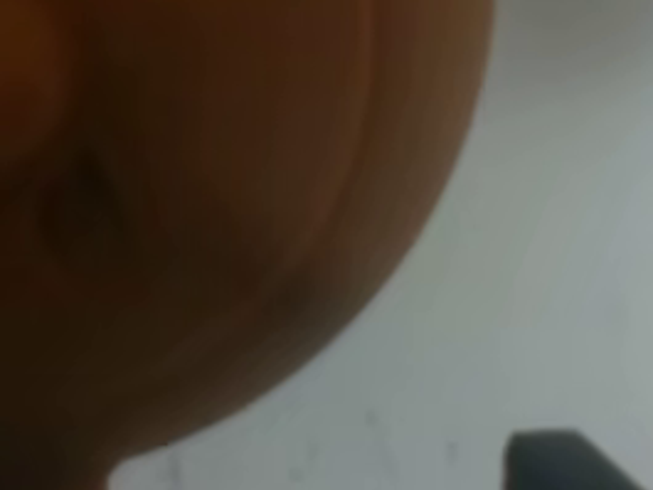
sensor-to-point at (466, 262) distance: 19.0 cm
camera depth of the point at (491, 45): 18.0 cm
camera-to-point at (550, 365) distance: 19.8 cm
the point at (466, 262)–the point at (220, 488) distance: 4.3 cm
